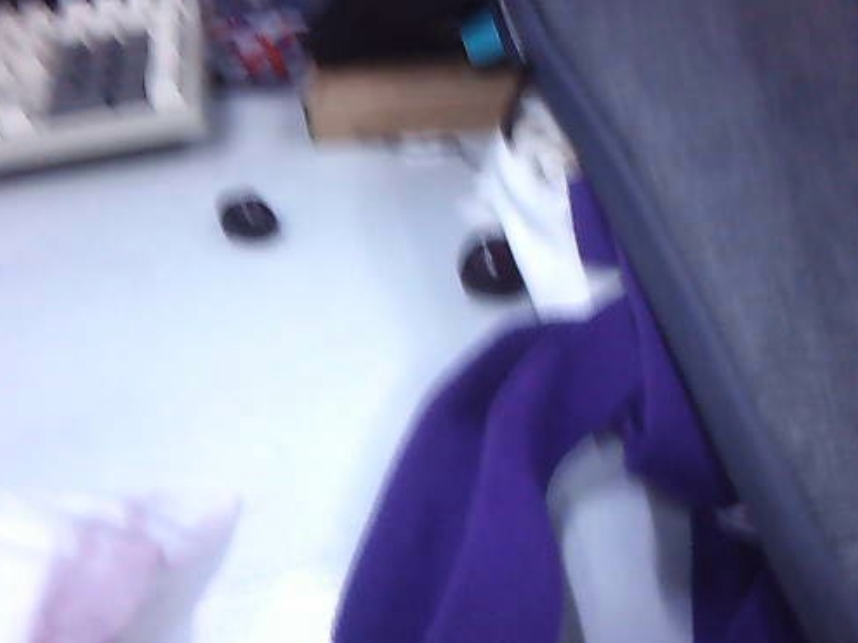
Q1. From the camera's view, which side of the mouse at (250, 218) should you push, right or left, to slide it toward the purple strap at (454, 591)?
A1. Left.

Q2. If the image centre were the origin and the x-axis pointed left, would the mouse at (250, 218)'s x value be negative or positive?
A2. Positive.

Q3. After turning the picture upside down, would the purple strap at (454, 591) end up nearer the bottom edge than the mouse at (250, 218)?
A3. No.

